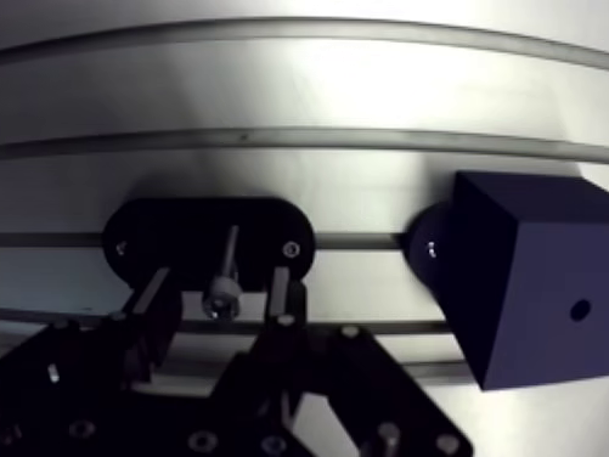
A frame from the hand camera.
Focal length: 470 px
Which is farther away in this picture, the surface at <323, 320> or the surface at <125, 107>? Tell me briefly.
The surface at <323, 320> is farther.
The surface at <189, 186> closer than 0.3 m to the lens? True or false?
true
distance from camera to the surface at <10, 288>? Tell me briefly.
Estimated at 0.234 m.
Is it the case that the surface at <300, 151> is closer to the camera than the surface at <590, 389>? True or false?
true
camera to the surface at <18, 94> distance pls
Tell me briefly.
About 0.196 m.
